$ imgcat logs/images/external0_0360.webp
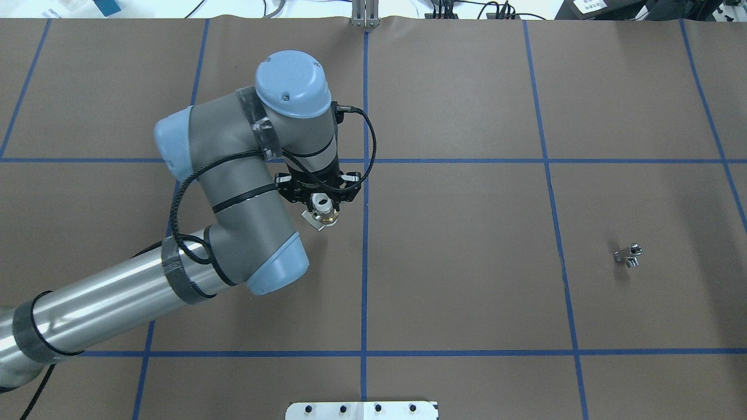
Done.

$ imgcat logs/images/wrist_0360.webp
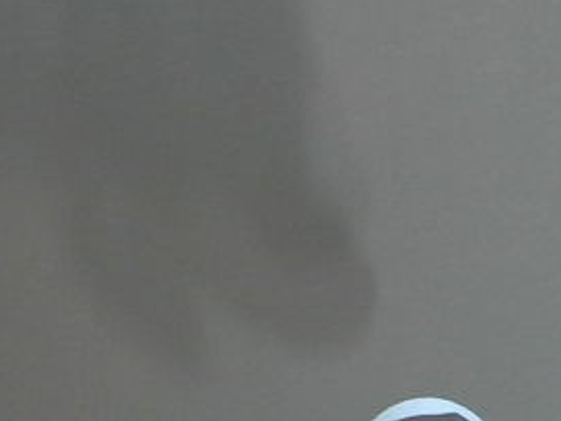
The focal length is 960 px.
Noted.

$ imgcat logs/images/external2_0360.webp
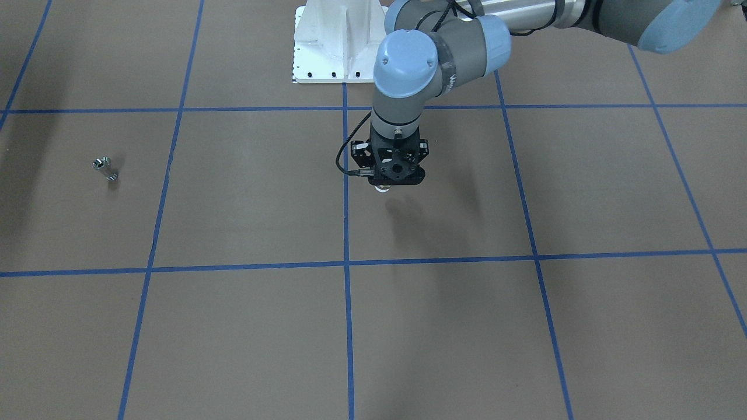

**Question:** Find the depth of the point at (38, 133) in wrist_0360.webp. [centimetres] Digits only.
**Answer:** 26.5

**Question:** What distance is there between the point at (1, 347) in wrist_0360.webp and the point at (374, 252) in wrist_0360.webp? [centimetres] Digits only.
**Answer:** 10.7

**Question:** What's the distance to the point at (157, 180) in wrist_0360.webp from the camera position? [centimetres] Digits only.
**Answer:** 26.5

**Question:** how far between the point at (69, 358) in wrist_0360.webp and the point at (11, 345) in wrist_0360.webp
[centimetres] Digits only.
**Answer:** 1.6

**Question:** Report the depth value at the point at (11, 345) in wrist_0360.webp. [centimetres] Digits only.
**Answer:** 27.9

